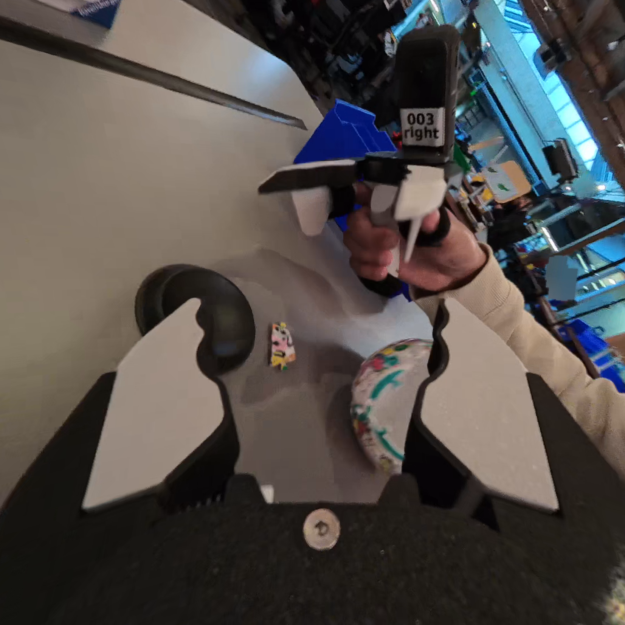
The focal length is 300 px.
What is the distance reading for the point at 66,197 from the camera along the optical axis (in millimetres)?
203

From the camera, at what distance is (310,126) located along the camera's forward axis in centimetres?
59.5

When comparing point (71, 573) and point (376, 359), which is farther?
point (376, 359)

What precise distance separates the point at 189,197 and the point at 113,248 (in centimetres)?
9.6

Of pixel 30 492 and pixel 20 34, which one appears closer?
pixel 30 492

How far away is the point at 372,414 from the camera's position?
23.7 cm

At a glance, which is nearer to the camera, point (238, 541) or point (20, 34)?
point (238, 541)

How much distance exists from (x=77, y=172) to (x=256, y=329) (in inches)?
6.45

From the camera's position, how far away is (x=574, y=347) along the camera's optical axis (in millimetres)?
2330

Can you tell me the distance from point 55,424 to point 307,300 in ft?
0.762

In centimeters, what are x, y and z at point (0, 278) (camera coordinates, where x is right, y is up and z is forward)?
(-15.7, 1.7, 16.2)

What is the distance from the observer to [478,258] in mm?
301

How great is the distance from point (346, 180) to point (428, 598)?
261 mm

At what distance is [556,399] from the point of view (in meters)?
0.074

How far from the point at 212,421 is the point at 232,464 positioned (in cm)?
1.4

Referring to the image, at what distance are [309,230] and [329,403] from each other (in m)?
0.163

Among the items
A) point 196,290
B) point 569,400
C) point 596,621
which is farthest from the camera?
point 569,400

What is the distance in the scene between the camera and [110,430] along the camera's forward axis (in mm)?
70

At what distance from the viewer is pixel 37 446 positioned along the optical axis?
5.63 inches

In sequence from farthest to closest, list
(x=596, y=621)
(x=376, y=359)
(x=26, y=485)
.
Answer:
1. (x=376, y=359)
2. (x=26, y=485)
3. (x=596, y=621)

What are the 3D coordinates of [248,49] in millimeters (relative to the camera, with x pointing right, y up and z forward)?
(-109, 456, 541)

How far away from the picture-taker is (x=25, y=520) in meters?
0.055

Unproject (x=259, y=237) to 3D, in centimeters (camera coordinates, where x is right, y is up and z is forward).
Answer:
(-5.5, 8.0, 32.9)
